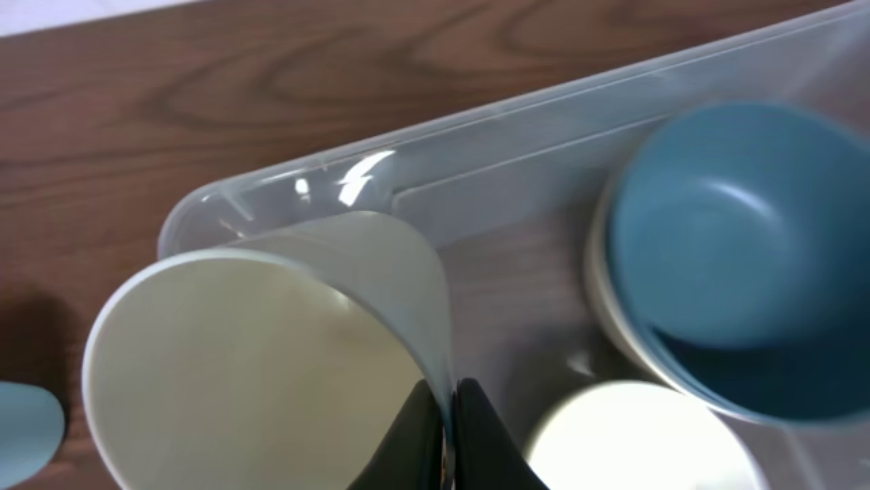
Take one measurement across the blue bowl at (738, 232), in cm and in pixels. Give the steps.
Physical size ≈ 16.6 cm
Edges: (738, 104), (738, 414)
Size in the image = 414 − 104 = 310 px
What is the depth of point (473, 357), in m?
0.296
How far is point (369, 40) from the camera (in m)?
0.373
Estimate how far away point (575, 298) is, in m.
0.310
